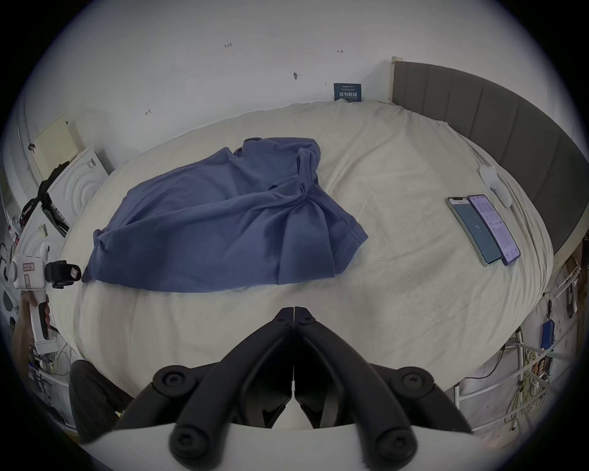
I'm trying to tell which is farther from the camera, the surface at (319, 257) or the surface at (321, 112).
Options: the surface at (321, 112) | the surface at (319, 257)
the surface at (321, 112)
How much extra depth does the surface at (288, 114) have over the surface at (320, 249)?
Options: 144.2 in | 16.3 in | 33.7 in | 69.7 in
16.3 in
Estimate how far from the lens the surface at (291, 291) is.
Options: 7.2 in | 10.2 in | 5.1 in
7.2 in
